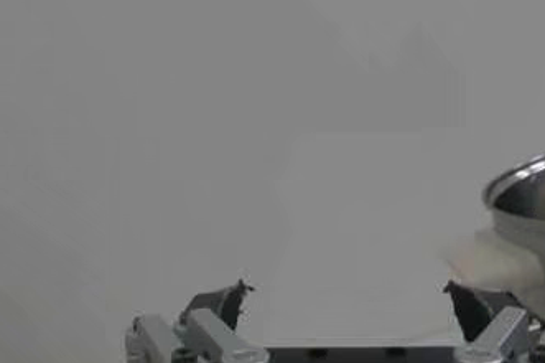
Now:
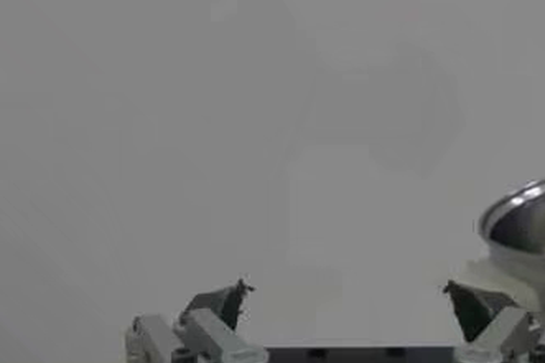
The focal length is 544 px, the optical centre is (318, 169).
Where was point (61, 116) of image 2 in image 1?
[64, 78]
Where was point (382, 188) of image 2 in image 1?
[385, 162]
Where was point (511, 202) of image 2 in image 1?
[515, 175]
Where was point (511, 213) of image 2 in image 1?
[515, 185]
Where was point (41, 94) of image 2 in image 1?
[44, 55]
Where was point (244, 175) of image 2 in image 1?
[247, 144]
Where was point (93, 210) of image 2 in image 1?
[94, 174]
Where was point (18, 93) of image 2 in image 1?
[21, 53]
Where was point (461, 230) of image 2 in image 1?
[463, 202]
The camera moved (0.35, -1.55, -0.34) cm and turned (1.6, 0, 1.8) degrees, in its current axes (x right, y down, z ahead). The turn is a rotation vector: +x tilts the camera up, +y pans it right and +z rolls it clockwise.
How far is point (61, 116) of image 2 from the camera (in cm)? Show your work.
Same point in image 1: (64, 78)
Lens distortion: small
With the camera's turn undone = (64, 78) rotated by (-1.6, 0, -1.8) degrees = (63, 102)
Disparity in y = 102 − 116 = -14 px
Pixels from centre = 102 − 169 = -67 px
Depth = (focal length × move down − pixels from centre × move ahead) ÷ disparity = (544 × (-1.55) − (-67) × (-0.34)) ÷ (-14) = (-843.2 − 22.78) ÷ (-14) = -865.98 ÷ (-14) = 61.9 cm
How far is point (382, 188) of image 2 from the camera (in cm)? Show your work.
Same point in image 1: (385, 162)
Lens distortion: small
With the camera's turn undone = (385, 162) rotated by (-1.6, 0, -1.8) degrees = (385, 175)
Disparity in y = 175 − 188 = -13 px
Pixels from centre = 175 − 169 = 6 px
Depth = (focal length × move down − pixels from centre × move ahead) ÷ disparity = (544 × (-1.55) − 6 × (-0.34)) ÷ (-13) = (-843.2 − (-2.04)) ÷ (-13) = -841.16 ÷ (-13) = 64.7 cm
